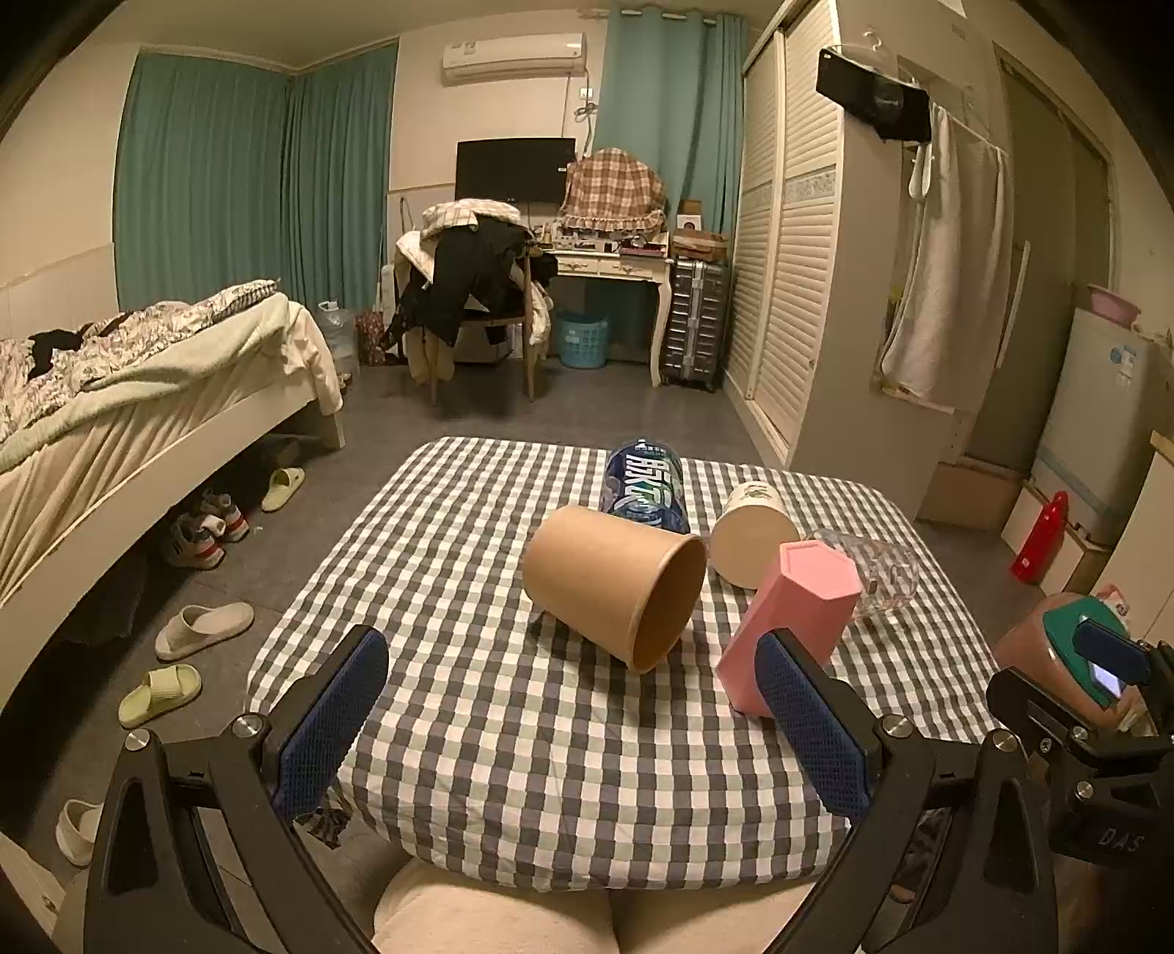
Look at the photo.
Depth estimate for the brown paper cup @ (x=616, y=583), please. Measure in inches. 9.0 in
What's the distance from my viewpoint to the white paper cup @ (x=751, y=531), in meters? 0.314 m
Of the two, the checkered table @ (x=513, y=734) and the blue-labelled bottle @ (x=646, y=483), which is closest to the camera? The checkered table
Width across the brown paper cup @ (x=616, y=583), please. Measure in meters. 0.071 m
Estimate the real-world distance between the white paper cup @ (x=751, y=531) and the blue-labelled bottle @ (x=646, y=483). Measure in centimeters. 8.6 cm
